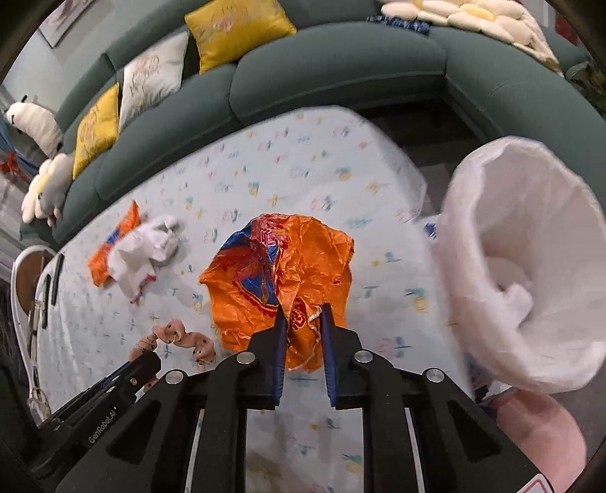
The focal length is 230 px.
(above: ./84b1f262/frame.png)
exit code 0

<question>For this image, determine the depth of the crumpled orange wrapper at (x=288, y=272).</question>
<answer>11.1 centimeters</answer>
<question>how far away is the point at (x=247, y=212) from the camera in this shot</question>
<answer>23.5 centimeters</answer>
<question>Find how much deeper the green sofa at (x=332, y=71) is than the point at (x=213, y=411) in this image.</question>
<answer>44.9 centimeters</answer>
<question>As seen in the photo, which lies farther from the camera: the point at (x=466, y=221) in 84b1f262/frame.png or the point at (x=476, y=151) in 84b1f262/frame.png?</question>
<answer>the point at (x=476, y=151) in 84b1f262/frame.png</answer>
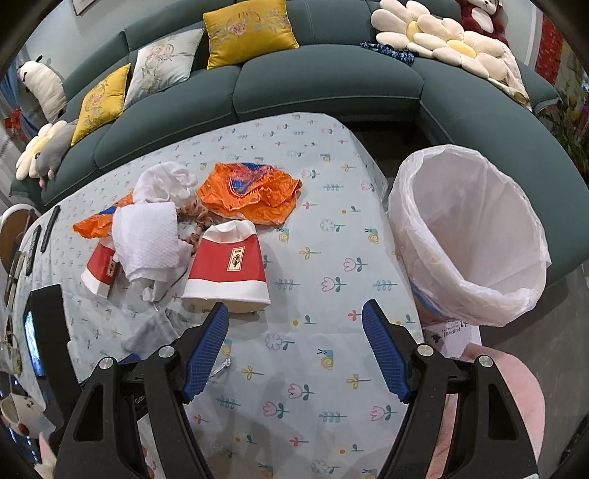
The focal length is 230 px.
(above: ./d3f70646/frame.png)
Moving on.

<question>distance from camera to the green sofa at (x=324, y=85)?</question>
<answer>61.1 centimeters</answer>
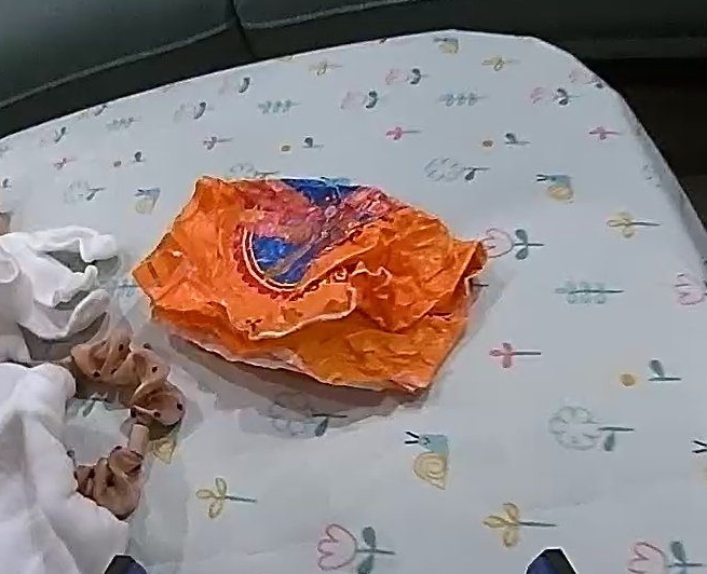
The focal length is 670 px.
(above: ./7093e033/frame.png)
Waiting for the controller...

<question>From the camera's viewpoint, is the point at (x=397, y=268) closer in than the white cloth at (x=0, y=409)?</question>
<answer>no</answer>
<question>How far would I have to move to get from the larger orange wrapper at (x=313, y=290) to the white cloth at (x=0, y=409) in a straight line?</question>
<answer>11.5 centimeters</answer>
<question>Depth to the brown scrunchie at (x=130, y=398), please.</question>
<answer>24.4 centimeters</answer>
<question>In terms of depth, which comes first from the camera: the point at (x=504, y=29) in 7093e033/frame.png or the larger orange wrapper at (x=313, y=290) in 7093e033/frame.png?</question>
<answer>the larger orange wrapper at (x=313, y=290) in 7093e033/frame.png</answer>
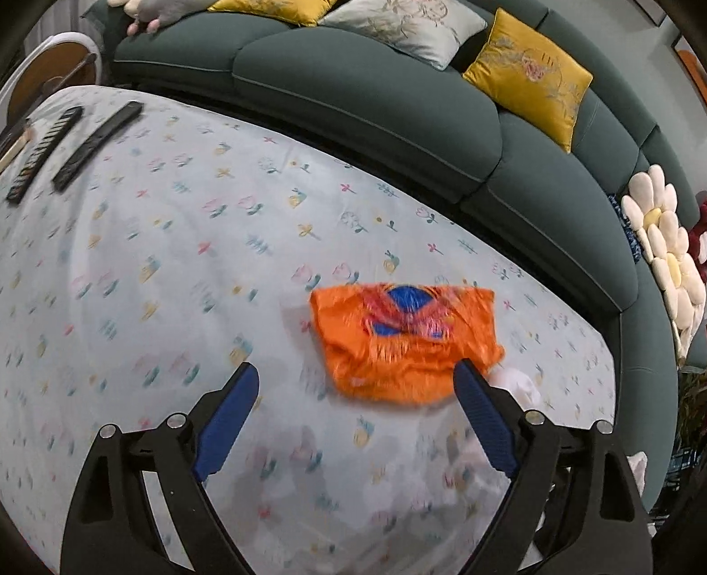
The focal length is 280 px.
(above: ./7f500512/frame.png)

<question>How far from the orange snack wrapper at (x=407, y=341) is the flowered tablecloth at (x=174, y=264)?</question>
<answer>17.9 centimeters</answer>
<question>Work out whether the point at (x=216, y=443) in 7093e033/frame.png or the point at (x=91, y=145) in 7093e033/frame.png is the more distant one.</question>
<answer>the point at (x=91, y=145) in 7093e033/frame.png</answer>
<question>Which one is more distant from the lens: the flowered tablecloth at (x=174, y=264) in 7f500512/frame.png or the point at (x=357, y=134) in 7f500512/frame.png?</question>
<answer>the point at (x=357, y=134) in 7f500512/frame.png</answer>
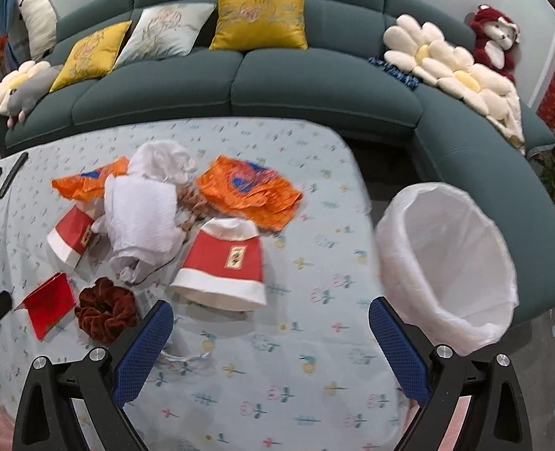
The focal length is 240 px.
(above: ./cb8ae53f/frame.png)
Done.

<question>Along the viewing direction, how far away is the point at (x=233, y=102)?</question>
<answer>72.4 centimeters</answer>
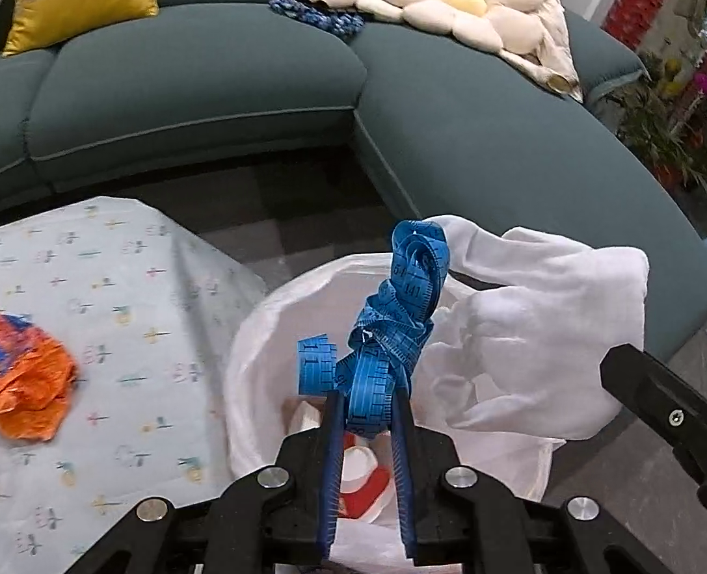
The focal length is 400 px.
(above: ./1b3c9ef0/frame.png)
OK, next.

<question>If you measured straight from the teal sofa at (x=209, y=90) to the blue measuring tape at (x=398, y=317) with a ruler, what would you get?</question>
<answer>69.3 centimeters</answer>
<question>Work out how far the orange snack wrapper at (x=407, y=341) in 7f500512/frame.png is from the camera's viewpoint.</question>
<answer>18.5 centimeters</answer>
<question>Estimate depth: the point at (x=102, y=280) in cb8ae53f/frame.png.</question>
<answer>20.3 centimeters</answer>
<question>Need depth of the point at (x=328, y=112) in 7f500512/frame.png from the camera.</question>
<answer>52.9 centimeters</answer>
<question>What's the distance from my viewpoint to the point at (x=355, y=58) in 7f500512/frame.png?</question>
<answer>50.1 centimeters</answer>
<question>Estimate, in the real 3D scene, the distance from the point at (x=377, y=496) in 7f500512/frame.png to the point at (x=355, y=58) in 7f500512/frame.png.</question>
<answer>78.6 centimeters</answer>
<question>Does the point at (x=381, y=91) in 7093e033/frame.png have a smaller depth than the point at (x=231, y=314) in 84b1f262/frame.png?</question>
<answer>no</answer>
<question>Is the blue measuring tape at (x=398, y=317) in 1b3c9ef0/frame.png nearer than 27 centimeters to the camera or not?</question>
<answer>yes</answer>
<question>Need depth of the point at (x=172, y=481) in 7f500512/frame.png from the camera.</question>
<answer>4.5 centimeters</answer>
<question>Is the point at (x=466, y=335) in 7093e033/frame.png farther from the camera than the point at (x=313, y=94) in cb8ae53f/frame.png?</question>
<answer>no</answer>
